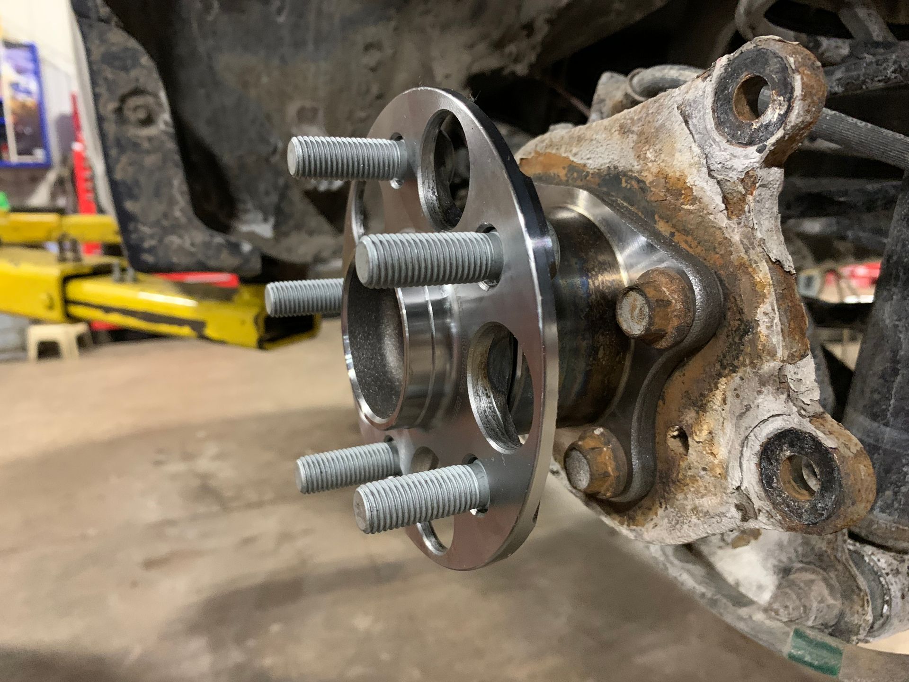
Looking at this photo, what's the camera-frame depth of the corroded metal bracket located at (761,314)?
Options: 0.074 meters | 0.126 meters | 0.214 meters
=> 0.214 meters
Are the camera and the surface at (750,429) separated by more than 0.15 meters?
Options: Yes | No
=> Yes
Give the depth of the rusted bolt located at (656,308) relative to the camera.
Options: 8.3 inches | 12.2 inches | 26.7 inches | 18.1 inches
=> 8.3 inches
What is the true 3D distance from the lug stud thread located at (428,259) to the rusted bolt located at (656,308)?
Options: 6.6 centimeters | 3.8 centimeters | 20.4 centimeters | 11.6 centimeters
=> 6.6 centimeters
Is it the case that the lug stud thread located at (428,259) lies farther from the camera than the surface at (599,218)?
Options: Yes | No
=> No
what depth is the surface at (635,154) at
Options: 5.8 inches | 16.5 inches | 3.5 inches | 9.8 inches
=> 9.8 inches
